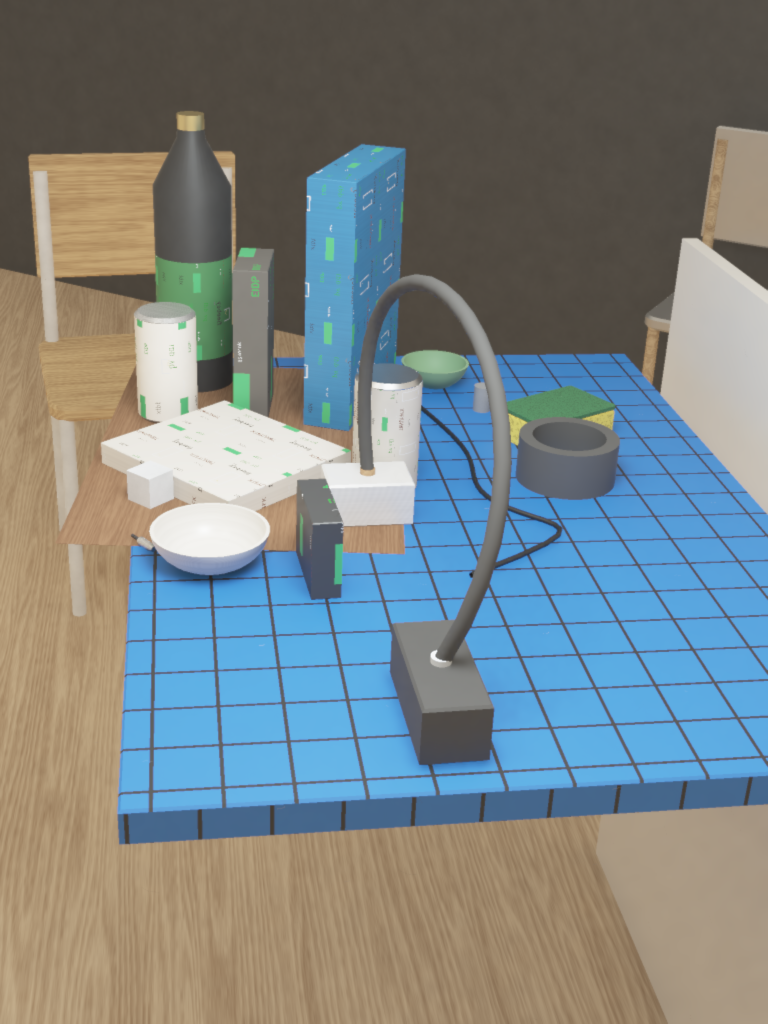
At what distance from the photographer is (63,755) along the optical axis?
232.5 cm

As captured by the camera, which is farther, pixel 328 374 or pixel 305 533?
pixel 328 374

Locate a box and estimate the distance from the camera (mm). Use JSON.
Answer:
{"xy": [226, 455], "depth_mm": 1354}

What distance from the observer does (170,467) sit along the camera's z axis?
1.322 metres

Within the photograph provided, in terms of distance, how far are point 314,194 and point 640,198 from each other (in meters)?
2.466

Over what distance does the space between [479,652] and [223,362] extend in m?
0.628

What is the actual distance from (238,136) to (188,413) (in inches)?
117.14

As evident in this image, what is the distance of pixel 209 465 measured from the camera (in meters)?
1.330

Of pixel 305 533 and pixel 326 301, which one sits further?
pixel 326 301

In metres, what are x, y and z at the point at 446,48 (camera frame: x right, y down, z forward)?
(0.176, -1.306, 3.771)

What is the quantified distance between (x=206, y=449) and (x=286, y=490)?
10.5 cm

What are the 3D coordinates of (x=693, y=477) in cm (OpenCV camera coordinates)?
(32.6, -3.6, 141.2)

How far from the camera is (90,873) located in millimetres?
2063

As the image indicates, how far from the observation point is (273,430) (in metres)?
1.417

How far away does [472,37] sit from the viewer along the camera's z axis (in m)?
3.723

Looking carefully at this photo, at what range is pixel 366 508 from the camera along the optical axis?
1.267 meters

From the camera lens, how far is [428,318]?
412.5 centimetres

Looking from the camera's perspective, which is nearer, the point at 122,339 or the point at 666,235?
the point at 122,339
